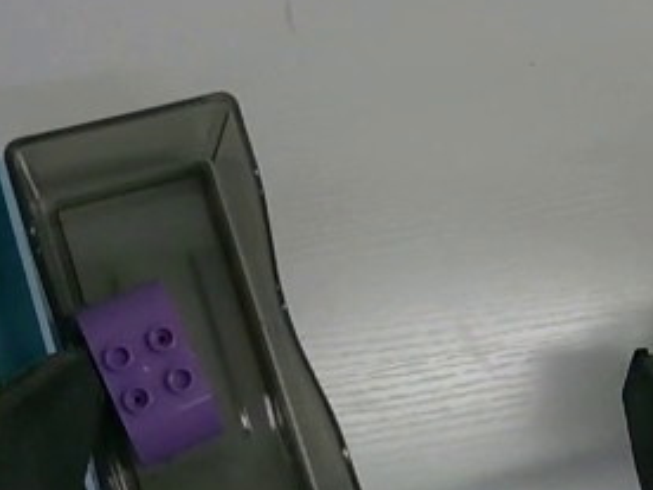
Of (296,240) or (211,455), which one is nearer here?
(211,455)

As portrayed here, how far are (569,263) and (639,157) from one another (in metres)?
0.07

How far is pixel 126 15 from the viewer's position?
39.9 centimetres

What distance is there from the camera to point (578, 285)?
414 mm

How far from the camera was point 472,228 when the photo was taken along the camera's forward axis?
410 millimetres

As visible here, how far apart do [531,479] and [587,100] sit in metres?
0.18

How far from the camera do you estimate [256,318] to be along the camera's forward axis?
0.38 m

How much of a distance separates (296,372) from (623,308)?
163 mm

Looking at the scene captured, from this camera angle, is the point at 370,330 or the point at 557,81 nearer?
the point at 370,330

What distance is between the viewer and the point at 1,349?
0.36 meters

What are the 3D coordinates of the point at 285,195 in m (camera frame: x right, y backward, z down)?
(-0.017, -0.397, -0.021)

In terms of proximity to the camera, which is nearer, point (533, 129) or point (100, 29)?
point (100, 29)

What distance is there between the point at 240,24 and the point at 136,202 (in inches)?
3.60

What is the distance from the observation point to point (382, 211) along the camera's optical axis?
0.40m

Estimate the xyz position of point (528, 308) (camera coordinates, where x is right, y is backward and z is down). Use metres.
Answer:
(0.090, -0.407, 0.028)

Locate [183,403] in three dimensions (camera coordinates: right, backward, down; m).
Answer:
(-0.050, -0.332, 0.056)

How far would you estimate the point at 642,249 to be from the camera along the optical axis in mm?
424

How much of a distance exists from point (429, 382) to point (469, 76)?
0.14m

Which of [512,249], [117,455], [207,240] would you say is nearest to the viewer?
[117,455]

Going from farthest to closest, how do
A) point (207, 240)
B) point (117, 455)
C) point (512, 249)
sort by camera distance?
point (512, 249) > point (207, 240) > point (117, 455)

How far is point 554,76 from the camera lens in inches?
17.10

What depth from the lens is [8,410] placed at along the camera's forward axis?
4.77 inches

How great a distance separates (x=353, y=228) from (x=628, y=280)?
13.1 cm
